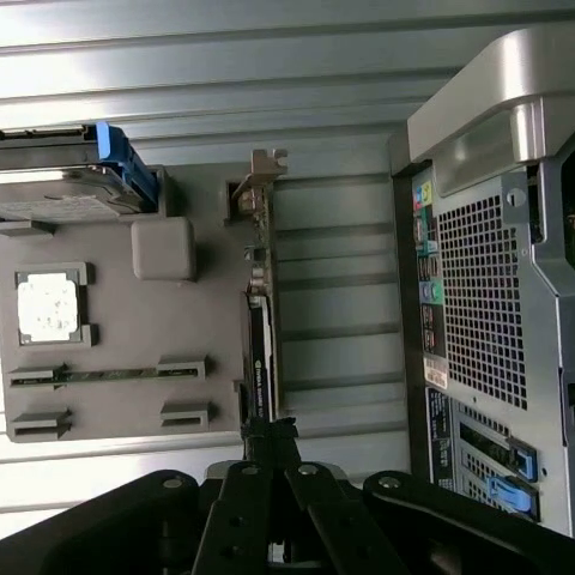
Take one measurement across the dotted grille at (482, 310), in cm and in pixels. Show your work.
True size ≈ 11.1 cm
Endpoints: (475, 203), (488, 394)
Size in pixels = sqrt((488 - 475)^2 + (394 - 203)^2) = 191 px
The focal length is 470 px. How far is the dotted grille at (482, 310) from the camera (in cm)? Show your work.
Distance = focal length * true size / size in pixels = 470 * 11.1 / 191 = 27.3 cm
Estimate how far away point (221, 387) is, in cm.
36.7
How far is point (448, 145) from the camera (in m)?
0.276
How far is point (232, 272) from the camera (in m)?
0.367
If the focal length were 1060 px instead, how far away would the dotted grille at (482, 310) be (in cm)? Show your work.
Distance = focal length * true size / size in pixels = 1060 * 11.1 / 191 = 61.6 cm
